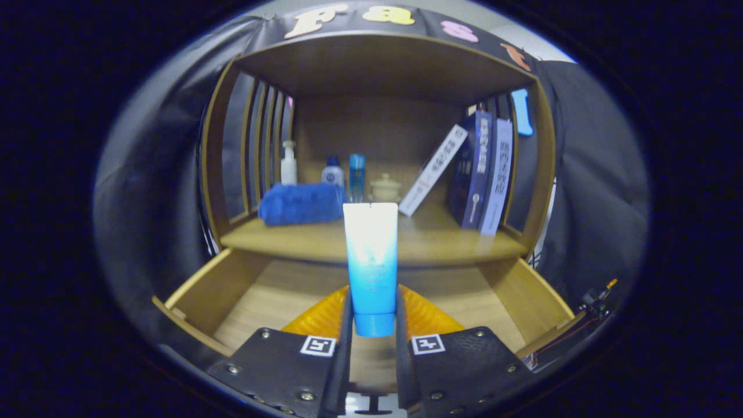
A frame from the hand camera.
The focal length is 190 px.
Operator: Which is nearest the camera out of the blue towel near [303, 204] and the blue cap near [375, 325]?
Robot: the blue cap
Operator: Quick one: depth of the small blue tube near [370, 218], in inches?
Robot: Around 4.9in.
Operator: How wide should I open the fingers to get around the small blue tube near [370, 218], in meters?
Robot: The small blue tube near [370, 218]: about 0.033m.
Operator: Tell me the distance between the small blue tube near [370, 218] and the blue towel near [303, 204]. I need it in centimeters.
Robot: Around 22.8cm, point to point.
